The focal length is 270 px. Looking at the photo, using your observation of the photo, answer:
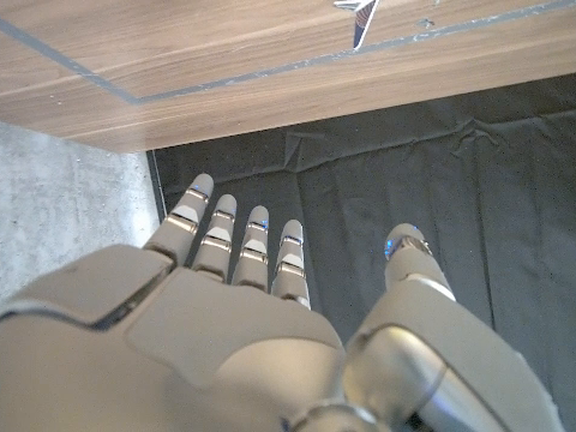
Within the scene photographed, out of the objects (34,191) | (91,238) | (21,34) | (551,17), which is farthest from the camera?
(91,238)

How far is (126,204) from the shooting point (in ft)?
2.20

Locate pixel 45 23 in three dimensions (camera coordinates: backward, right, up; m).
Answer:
(-0.238, -0.222, 0.162)

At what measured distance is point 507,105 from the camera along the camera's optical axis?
1.912 ft

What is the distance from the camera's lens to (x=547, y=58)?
483mm

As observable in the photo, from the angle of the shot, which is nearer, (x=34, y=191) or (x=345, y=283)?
(x=34, y=191)

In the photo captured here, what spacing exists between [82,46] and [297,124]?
1.464 ft

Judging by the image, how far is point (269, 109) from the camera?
52.2 centimetres

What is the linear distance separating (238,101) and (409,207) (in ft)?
1.40

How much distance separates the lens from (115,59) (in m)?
0.30

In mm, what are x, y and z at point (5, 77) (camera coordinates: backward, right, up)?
(-302, -332, 150)

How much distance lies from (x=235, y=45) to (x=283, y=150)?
350 mm

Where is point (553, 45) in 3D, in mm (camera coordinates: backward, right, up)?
(-443, 408, 243)

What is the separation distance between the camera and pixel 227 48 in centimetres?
32.0

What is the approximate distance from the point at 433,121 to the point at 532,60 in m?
0.16

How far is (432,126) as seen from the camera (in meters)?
0.60

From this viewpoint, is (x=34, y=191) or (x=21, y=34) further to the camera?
(x=34, y=191)

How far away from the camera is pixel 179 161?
0.70 metres

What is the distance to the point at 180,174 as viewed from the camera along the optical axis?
70.2 centimetres

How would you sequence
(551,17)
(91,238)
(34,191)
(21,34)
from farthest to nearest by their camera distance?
(91,238) > (34,191) > (551,17) > (21,34)

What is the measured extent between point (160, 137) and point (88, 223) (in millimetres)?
230

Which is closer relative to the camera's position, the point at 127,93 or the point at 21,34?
the point at 21,34

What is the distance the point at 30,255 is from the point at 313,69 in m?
0.54
